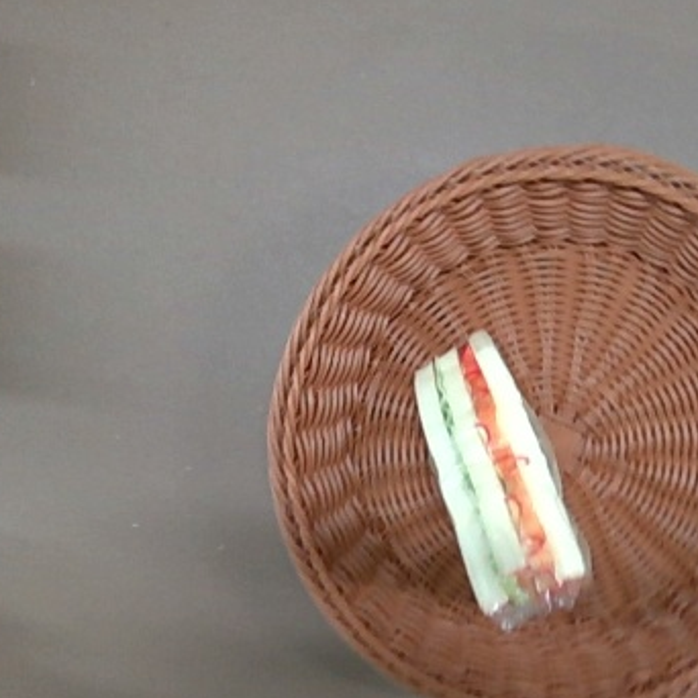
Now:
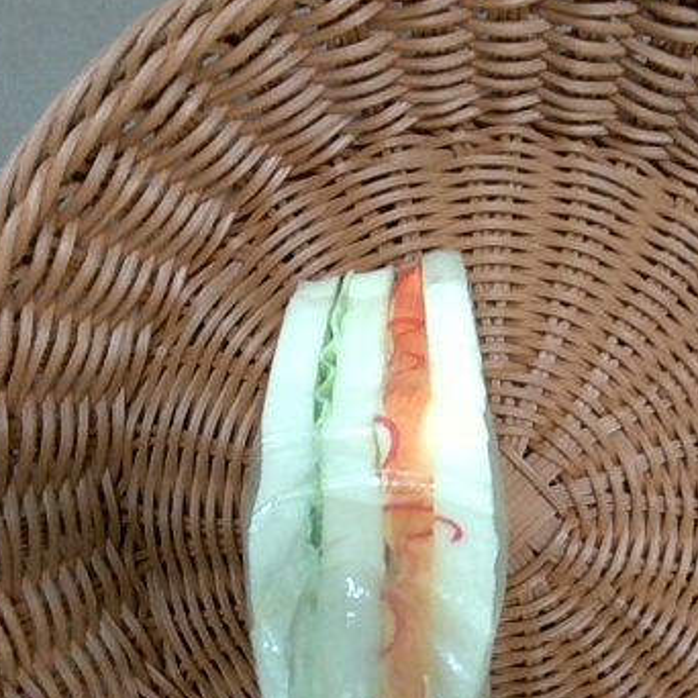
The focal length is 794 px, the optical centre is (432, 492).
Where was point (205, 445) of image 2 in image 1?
[396, 467]
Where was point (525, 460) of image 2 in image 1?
[557, 414]
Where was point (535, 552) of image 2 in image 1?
[580, 458]
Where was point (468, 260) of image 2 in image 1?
[490, 326]
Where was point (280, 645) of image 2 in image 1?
[475, 525]
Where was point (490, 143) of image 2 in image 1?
[480, 265]
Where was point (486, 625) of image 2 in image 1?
[552, 489]
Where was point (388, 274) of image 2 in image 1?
[457, 355]
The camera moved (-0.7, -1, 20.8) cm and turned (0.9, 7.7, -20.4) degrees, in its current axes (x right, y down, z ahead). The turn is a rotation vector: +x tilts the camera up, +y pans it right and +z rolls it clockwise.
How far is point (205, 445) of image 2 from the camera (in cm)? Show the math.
Same point in image 1: (396, 467)
Lens distortion: small
With the camera's turn undone = (396, 467) rotated by (-0.9, -7.7, 20.4) degrees = (299, 449)
Parallax in x = 299 - 205 = 94 px
Pixels from centre = 299 - 432 = -133 px
Depth = (focal length × move right - pixels from centre × move ahead) / parallax = (794 × (-0.7) - (-133) × 20.8) / 94 = (-555.8 - (-2766.4)) / 94 = 2210.6 / 94 = 23.5 cm
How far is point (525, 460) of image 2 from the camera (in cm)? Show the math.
Same point in image 1: (557, 414)
Lens distortion: small
With the camera's turn undone = (557, 414) rotated by (-0.9, -7.7, 20.4) degrees = (468, 456)
Parallax in x = 468 - 525 = -57 px
Pixels from centre = 468 - 432 = 36 px
Depth = (focal length × move right - pixels from centre × move ahead) / parallax = (794 × (-0.7) - 36 × 20.8) / (-57) = (-555.8 - 748.8) / (-57) = -1304.6 / (-57) = 22.9 cm
